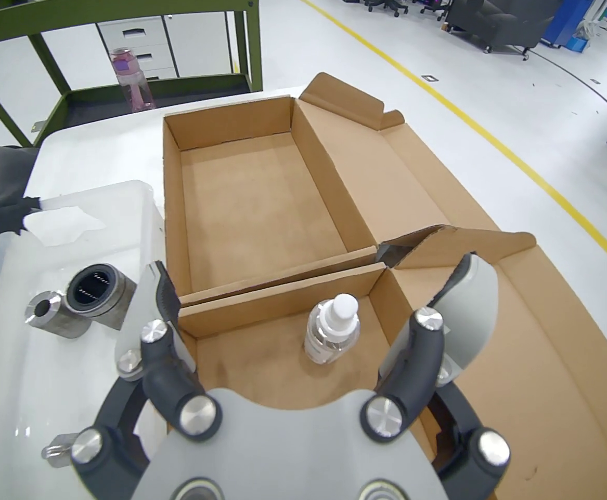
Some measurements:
Q: Say the depth of the point at 486,370. Measure in inches. Leave out the unit.
A: 8.7
Q: Say the depth of the black-cored bearing @ 95,289. Measure in inches. Leave out the unit.
A: 10.0
Q: Say the depth of the metal cylinder @ 49,313. Measure in inches. Leave out the unit.
A: 9.3
Q: Say the depth of the pink bottle @ 129,78. Measure in inches. Leave out the unit.
A: 26.0
Q: Say the depth of the point at 278,345. Measure in inches. Leave out the unit.
A: 10.8
Q: Say the depth of the point at 77,63. Measure in inches. Leave out the unit.
A: 79.4
Q: Would you say the point at 518,36 lies more than 200 in from where the camera is?
A: no
